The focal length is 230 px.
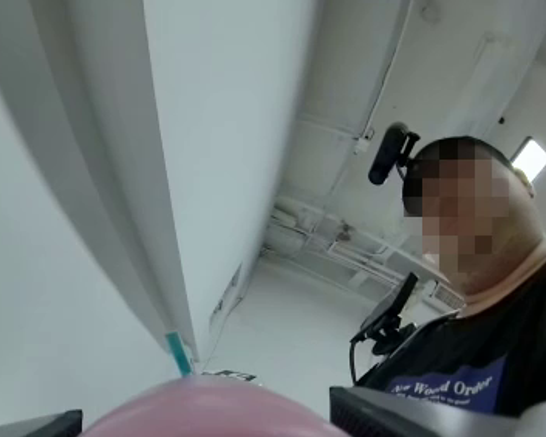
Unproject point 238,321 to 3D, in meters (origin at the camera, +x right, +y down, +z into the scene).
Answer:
(-0.345, 1.139, 2.417)

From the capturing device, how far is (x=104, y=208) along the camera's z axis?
1.604 feet

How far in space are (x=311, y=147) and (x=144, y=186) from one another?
5.894 ft

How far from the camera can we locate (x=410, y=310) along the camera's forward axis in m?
2.49

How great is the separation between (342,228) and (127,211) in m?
2.00

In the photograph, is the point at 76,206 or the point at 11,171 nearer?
the point at 11,171

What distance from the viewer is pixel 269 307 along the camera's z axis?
8.673ft

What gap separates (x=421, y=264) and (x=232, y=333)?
212.0 centimetres

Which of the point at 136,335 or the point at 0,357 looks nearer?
the point at 0,357

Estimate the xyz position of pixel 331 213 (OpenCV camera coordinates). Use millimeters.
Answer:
(585, -61, 2443)

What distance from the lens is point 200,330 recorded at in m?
1.32

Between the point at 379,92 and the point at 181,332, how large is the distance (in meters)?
2.09

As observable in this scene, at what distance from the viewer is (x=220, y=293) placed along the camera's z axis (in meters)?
1.51

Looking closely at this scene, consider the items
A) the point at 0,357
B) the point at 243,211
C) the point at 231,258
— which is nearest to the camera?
the point at 0,357

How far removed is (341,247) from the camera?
272.5 cm

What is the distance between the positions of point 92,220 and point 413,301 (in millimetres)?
3091

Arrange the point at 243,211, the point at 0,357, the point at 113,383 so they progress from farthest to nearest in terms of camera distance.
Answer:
the point at 243,211 → the point at 113,383 → the point at 0,357

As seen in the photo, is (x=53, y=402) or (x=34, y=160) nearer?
(x=34, y=160)

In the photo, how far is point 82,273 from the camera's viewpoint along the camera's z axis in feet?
1.48

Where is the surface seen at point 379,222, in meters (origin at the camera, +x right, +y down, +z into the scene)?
(1.127, 0.010, 2.536)

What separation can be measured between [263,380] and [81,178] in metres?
2.40

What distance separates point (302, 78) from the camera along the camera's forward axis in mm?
1483

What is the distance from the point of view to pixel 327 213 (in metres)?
2.40
